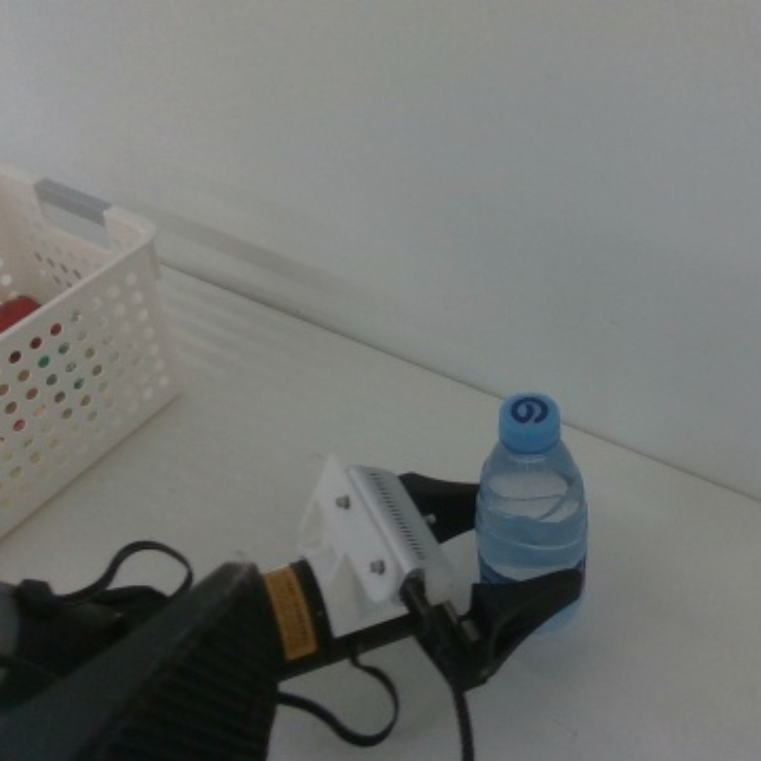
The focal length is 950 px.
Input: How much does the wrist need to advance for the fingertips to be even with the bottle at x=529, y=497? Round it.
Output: About 13 inches.
